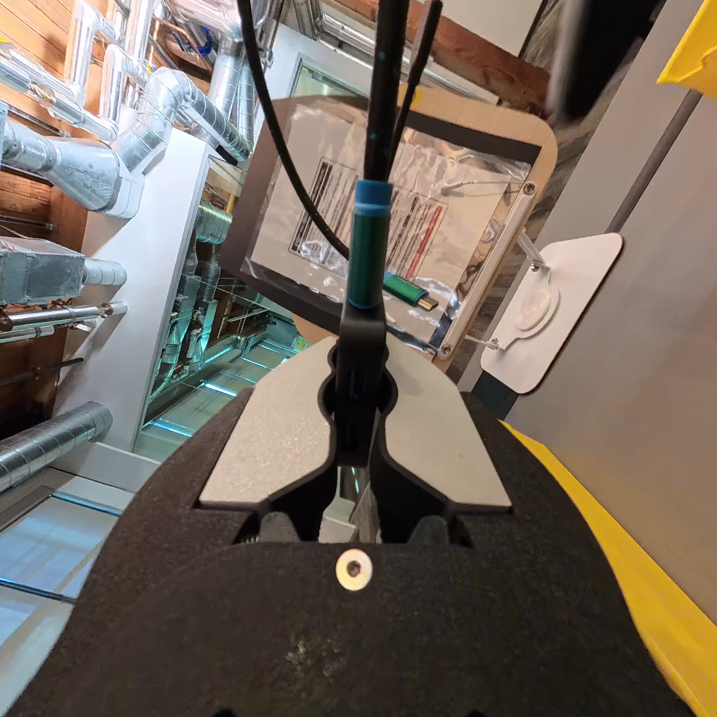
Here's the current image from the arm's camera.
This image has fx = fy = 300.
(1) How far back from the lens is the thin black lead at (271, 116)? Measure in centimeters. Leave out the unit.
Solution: 13
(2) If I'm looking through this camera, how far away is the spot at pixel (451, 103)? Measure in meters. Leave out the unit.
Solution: 0.35
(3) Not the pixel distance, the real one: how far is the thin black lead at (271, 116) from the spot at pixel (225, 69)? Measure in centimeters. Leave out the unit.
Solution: 376
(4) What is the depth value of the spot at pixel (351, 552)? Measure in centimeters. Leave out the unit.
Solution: 5
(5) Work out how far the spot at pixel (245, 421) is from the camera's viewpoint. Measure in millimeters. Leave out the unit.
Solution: 82
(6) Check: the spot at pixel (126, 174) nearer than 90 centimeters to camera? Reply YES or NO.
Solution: NO
